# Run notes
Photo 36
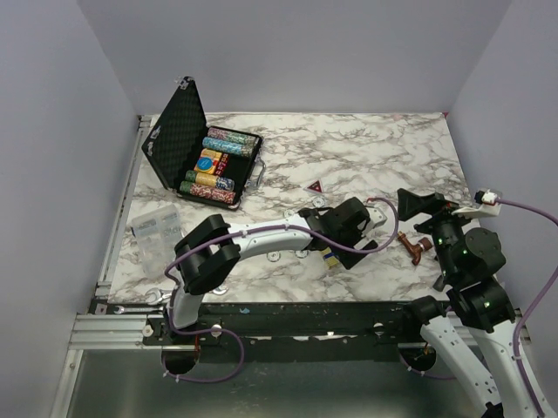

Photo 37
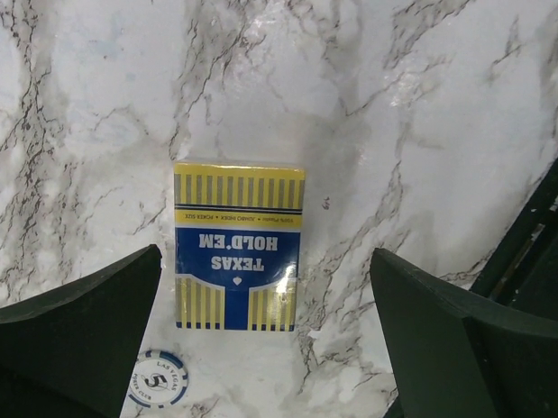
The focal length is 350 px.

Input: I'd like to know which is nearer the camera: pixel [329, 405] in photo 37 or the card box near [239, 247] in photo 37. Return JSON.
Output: {"answer": "card box near [239, 247] in photo 37"}
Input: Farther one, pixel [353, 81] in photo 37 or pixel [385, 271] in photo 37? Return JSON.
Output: {"answer": "pixel [353, 81] in photo 37"}
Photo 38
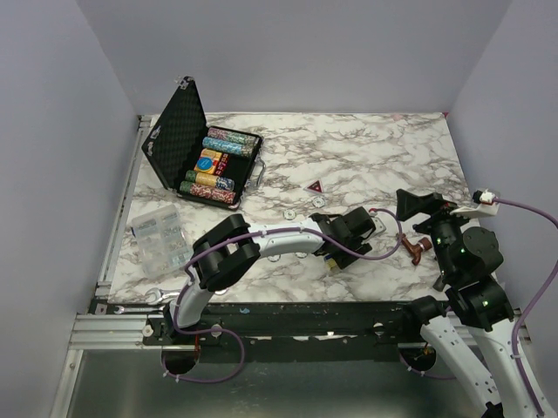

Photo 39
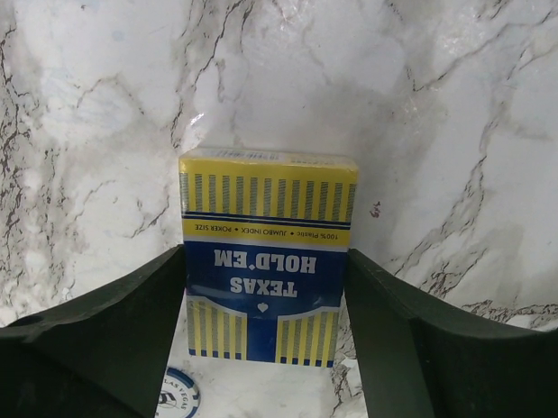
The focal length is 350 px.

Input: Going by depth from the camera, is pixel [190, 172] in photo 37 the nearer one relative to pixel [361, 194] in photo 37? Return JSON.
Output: {"answer": true}
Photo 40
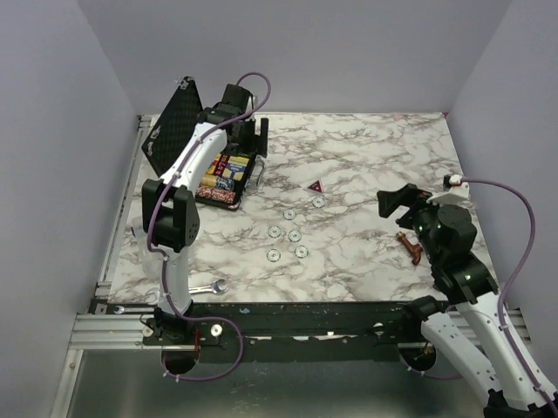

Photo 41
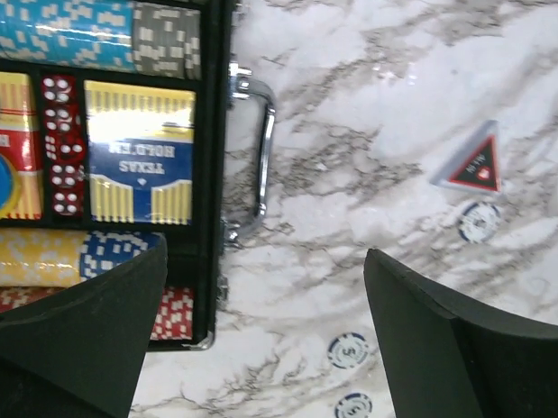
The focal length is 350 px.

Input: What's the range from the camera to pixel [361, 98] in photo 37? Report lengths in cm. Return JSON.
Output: {"answer_cm": 19.2}
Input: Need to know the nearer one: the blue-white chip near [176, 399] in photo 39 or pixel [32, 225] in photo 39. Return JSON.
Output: {"answer": "blue-white chip near [176, 399] in photo 39"}
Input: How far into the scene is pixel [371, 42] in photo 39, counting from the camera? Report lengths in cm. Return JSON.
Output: {"answer_cm": 13.1}
